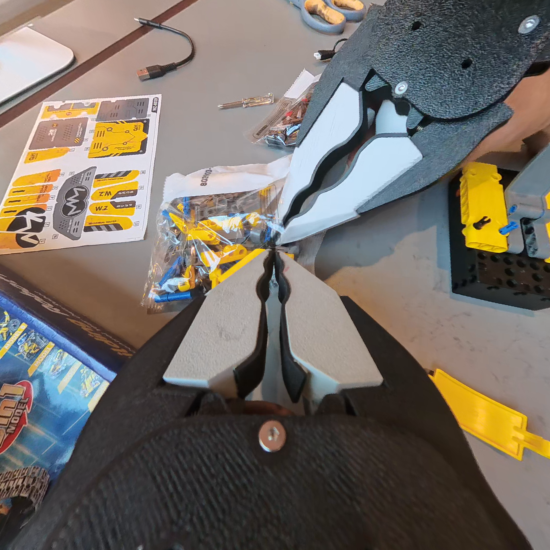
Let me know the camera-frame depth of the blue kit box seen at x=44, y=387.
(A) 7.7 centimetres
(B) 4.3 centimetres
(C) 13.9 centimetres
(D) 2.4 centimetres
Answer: (C)
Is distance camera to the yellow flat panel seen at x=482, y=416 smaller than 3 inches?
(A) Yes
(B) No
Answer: (B)
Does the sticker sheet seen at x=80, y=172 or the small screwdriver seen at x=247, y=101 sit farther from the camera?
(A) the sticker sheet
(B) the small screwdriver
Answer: (B)
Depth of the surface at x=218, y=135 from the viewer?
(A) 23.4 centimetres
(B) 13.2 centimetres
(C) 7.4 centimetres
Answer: (A)
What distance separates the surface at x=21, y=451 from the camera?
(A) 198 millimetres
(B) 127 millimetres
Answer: (B)
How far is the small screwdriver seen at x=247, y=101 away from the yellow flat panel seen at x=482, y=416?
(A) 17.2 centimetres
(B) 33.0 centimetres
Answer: (B)
